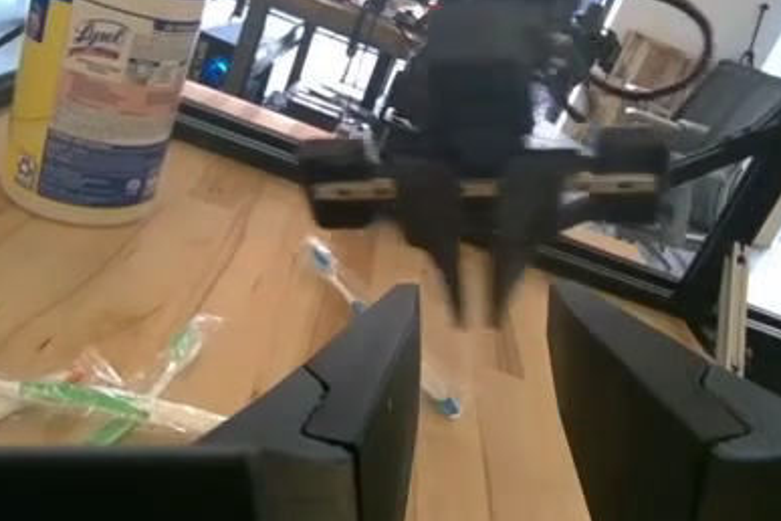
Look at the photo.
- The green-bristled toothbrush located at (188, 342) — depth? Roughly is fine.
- around 398 mm
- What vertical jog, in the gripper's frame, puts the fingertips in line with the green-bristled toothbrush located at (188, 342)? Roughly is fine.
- down by 170 mm
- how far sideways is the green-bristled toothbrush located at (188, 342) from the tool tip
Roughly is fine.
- left by 160 mm
